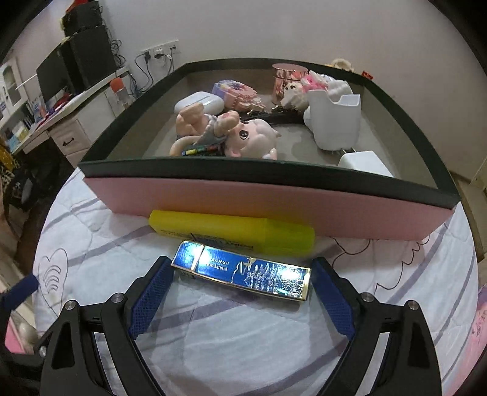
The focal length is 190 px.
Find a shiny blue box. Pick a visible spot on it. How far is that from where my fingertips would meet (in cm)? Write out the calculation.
Where the fingertips would meet: pixel (241, 260), depth ≈ 12.9 cm
Shiny blue box: pixel (243, 273), depth ≈ 9.7 cm
Ahead = object depth - fingertip depth = 9.7 - 12.9 = -3.2 cm
Right of the fingertips ≈ 0.1 cm
Down from the fingertips ≈ -0.2 cm
Distance = √(ahead² + right² + down²) = √((-3.2)² + 0.1² + (-0.2)²) = 3.2 cm
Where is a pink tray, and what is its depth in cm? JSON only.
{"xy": [274, 210], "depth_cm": 10.0}
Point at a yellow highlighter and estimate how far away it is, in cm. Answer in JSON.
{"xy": [231, 233], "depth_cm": 10.3}
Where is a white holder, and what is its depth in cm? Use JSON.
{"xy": [335, 122], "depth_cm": 13.2}
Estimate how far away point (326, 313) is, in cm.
9.0
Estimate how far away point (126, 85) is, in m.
0.816
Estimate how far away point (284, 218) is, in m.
0.104
